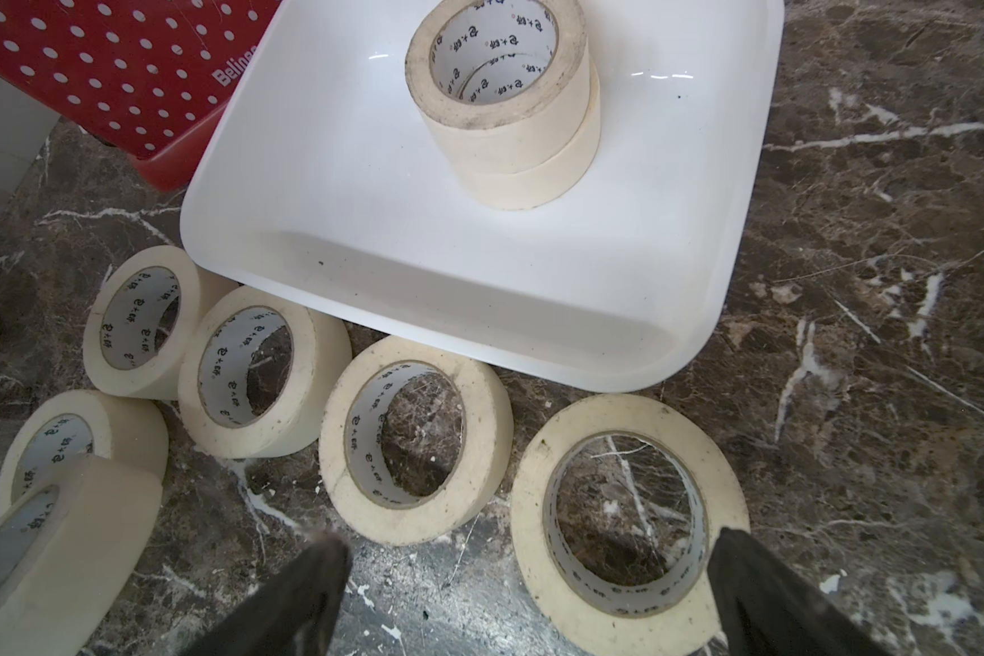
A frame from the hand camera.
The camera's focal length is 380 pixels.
How far does the white storage box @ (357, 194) lie from the point of view of this shot? (in mm)
About 322 mm from the camera.
If the end effector travels 400 mm straight along where it's pointed, does it stop short of the red dotted toaster?
nope
I'd like to know the vertical offset, gripper frame, from my fingers' line to the white storage box. (in mm)
45 mm up in the wrist view.
lateral/vertical alignment correction for the red dotted toaster
(in mm)
310 mm left and 131 mm up.
Side of the white storage box with respect to the end effector: left or right?
Should be left.
